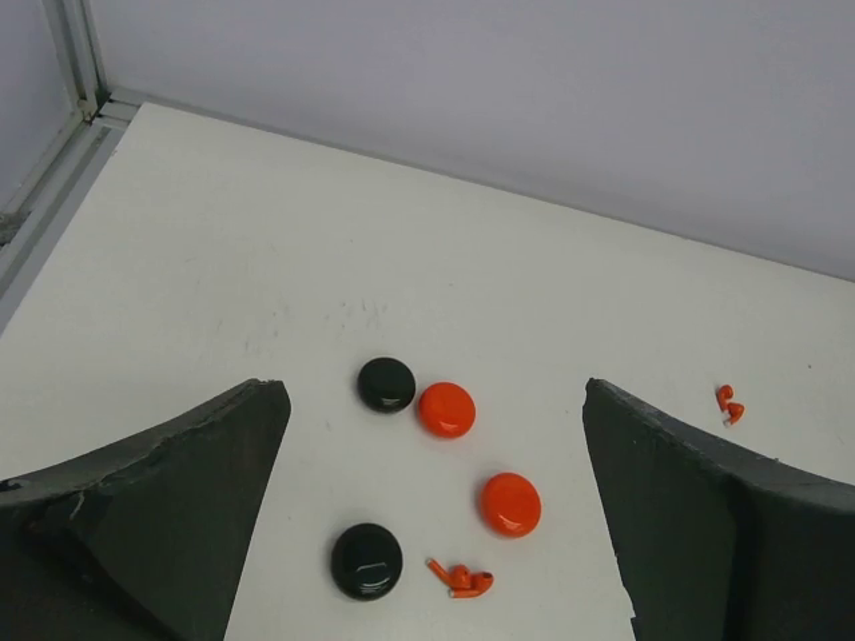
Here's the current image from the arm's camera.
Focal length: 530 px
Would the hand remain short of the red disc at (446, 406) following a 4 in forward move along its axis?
yes
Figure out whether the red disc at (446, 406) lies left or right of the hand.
right
